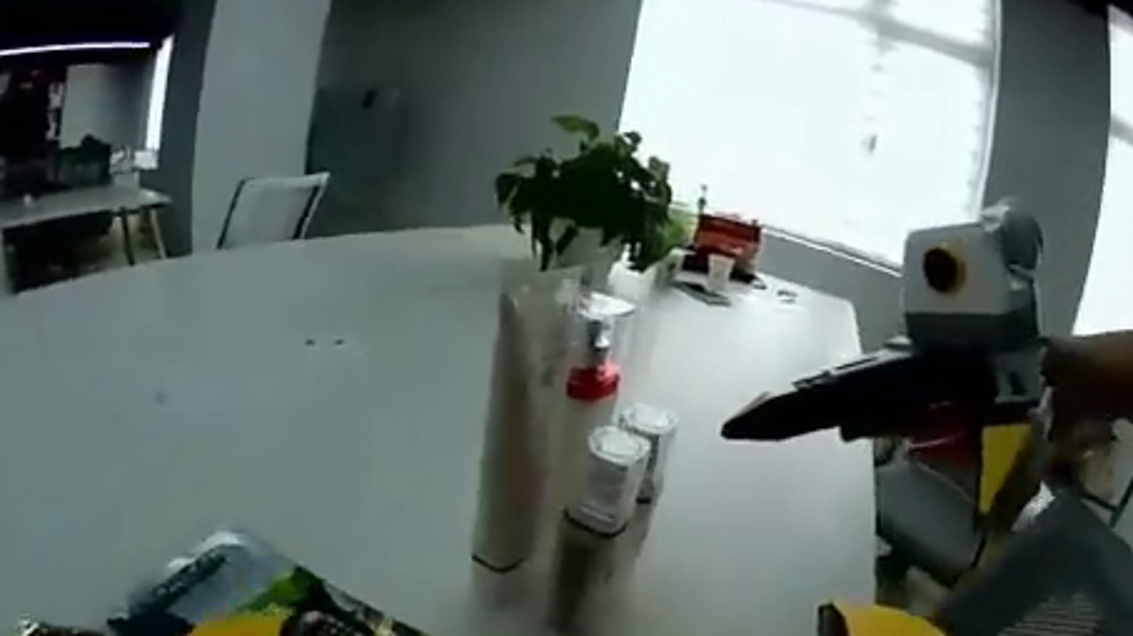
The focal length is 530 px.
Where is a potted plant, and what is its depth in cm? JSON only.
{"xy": [592, 200], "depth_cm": 96.4}
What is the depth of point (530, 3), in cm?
242.1
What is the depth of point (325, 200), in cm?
344.0
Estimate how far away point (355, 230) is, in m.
3.37
